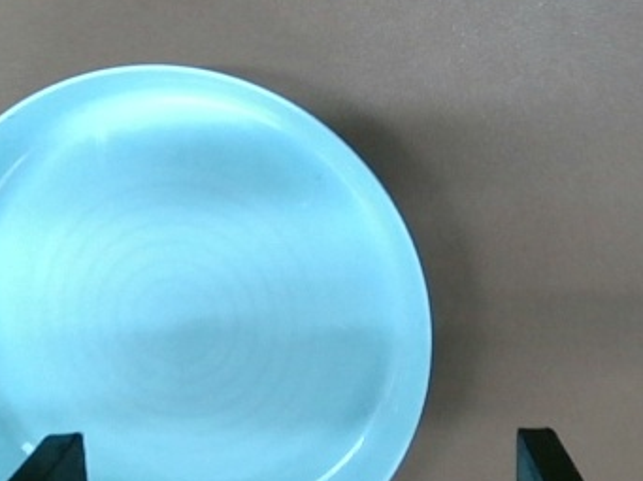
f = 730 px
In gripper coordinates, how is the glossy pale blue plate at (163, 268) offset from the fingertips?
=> Left 5.8 cm, then up 1.3 cm, then forward 11.3 cm
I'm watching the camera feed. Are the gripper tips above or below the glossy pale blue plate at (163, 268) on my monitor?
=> Below
